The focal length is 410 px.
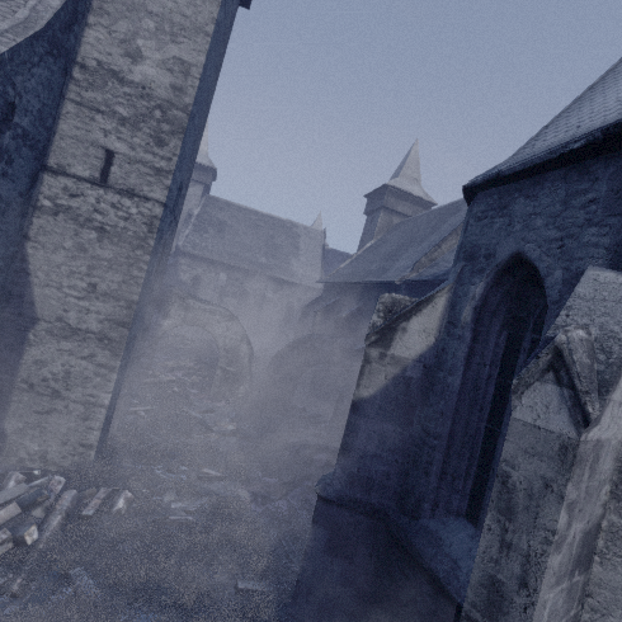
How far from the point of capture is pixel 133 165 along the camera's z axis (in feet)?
30.6

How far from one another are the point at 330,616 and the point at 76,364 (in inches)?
286

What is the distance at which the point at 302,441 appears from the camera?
48.4 feet

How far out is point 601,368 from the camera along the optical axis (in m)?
3.10

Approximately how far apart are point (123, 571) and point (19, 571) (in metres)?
1.42

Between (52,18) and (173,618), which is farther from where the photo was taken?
(52,18)

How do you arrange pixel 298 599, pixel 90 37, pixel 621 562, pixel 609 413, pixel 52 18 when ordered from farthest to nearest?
pixel 90 37 > pixel 52 18 > pixel 298 599 > pixel 621 562 > pixel 609 413

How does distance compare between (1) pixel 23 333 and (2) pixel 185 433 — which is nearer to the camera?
(1) pixel 23 333

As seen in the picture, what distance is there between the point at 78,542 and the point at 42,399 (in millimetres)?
3622

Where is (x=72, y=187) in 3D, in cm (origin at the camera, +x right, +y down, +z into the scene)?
(-527, -275, 908)

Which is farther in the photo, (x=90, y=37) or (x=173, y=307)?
(x=173, y=307)

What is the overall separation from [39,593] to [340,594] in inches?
170

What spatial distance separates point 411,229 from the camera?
81.7 ft

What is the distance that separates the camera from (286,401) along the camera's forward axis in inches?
703

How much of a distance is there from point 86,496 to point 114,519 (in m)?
1.04

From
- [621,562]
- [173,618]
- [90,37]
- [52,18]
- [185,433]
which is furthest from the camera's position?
[185,433]

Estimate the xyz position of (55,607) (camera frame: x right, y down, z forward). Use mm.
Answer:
(-3448, 3997, 5650)

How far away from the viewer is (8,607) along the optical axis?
541 cm

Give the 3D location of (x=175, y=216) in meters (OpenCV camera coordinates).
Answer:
(-3.90, -2.75, 11.81)

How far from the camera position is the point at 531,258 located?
4.87 m

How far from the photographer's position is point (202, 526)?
28.3 ft

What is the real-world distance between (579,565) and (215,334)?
1635 centimetres

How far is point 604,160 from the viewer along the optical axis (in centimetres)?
423
